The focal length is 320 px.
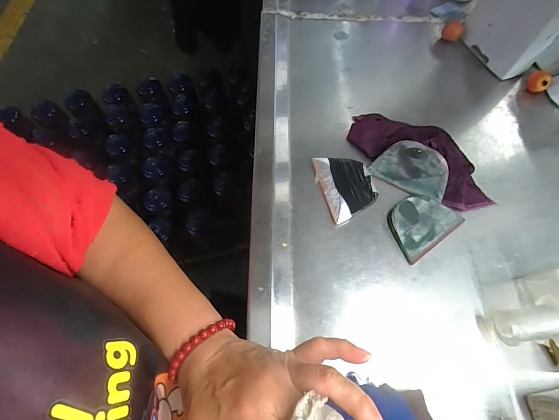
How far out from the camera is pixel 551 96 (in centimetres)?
44.8

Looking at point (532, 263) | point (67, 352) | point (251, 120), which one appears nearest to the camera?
point (67, 352)

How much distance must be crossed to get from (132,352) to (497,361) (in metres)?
0.321

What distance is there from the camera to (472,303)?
322 millimetres

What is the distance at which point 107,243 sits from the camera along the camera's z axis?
0.292 m

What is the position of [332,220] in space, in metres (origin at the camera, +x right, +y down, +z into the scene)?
(0.060, 0.012, 0.355)

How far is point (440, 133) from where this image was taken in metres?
0.387

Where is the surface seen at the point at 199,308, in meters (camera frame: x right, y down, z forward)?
(-0.068, 0.083, 0.268)

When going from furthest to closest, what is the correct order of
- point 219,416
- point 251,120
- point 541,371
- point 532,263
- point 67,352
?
point 251,120 → point 532,263 → point 541,371 → point 219,416 → point 67,352

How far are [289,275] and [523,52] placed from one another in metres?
0.429

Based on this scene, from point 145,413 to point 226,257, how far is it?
74.5cm

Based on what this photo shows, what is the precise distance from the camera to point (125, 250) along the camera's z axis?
0.290 meters

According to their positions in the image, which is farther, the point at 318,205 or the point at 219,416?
the point at 318,205

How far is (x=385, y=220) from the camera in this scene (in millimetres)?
356

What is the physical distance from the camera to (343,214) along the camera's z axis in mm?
355

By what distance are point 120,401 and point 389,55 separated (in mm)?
555

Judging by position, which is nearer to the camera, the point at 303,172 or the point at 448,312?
the point at 448,312

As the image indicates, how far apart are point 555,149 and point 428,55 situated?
0.746ft

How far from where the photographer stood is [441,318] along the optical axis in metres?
0.315

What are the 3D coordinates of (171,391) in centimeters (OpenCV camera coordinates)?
(-9.4, 15.8, 27.4)

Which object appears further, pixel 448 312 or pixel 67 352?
pixel 448 312

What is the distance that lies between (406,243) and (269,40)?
34.4cm

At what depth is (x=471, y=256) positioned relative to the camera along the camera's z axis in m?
0.341
